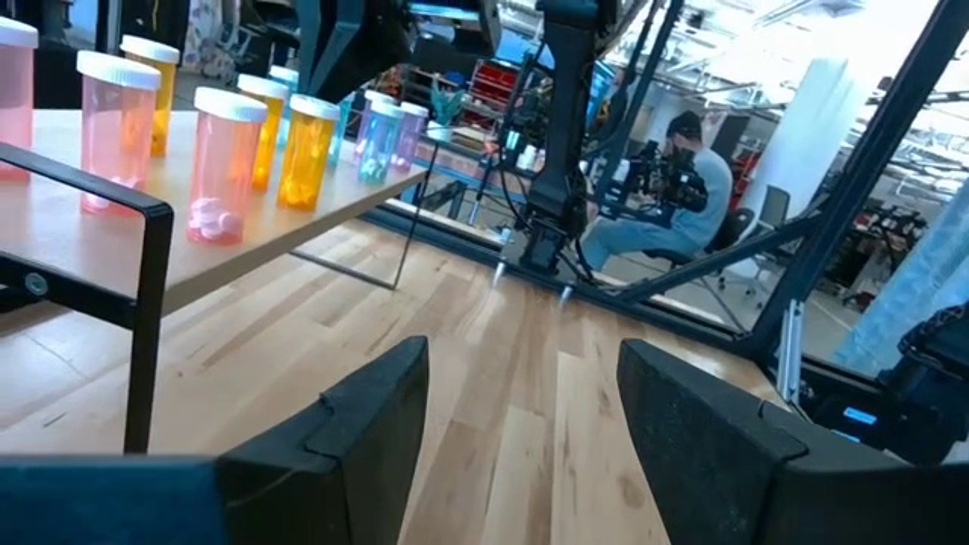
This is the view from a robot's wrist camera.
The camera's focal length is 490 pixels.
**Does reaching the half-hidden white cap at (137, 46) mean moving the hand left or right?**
left

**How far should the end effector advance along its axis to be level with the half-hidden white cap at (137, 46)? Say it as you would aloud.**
twenty centimetres

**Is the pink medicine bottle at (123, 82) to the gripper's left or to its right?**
left

